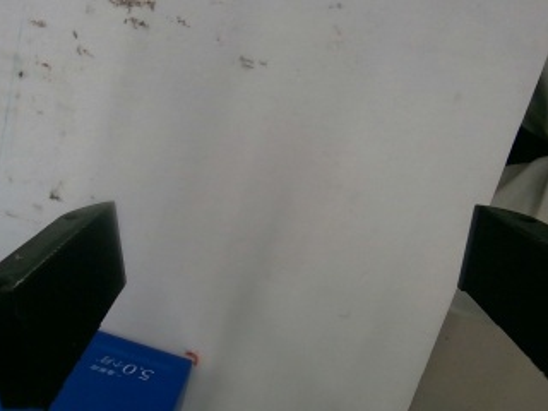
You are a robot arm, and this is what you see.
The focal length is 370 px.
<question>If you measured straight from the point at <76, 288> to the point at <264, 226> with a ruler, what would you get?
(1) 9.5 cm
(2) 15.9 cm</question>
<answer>2</answer>
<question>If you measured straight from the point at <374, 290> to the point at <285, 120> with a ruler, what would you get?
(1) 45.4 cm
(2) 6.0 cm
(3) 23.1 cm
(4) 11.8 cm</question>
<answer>4</answer>
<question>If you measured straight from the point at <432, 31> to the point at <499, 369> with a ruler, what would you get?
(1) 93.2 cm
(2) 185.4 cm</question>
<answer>1</answer>
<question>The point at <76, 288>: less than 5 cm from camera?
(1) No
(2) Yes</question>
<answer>1</answer>
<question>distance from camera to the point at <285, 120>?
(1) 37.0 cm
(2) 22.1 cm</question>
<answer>2</answer>
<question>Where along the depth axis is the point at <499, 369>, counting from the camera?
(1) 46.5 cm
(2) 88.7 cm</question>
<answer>2</answer>
